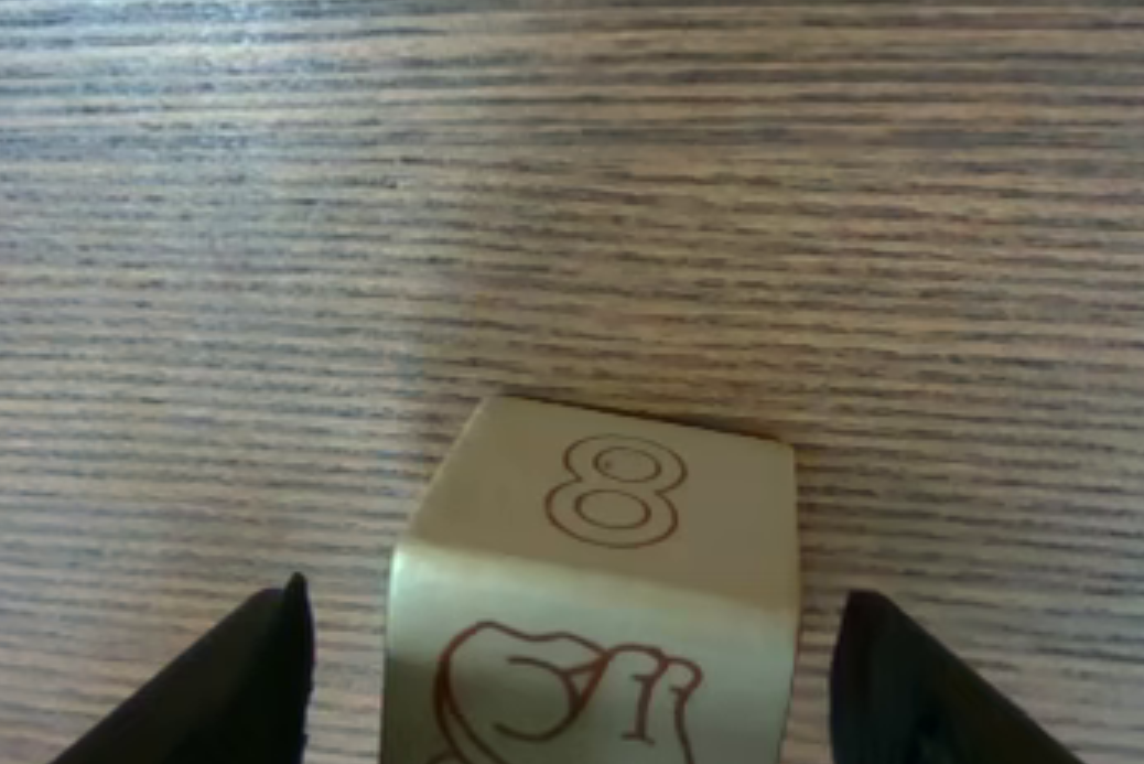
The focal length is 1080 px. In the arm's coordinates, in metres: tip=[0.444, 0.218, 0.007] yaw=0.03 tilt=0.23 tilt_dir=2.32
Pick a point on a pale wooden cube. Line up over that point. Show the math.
Pale wooden cube: at (590, 646)
Going straight down, the gripper lands at: (569, 643)
Error right in the picture ≈ 0.004 m
Error up in the picture ≈ 0.011 m
Picture right, in the arm's axes = (cos(yaw), sin(yaw)) = (cos(0.03), sin(0.03)) = (1.000, 0.030)
Picture up, in the arm's axes = (-sin(yaw), cos(yaw)) = (-0.030, 1.000)
Move = error right * picture right + error up * picture up = 0.004 * (1.000, 0.030) + 0.011 * (-0.030, 1.000) = (0.004, 0.011) m
Goal = tip + move = (0.444, 0.218) + (0.004, 0.011) = (0.448, 0.229) m
Distance to move = sqrt(0.004^2 + 0.011^2) = 0.012 m
Already lined up (within 0.02 m)? 0.012 < 0.02, so yes
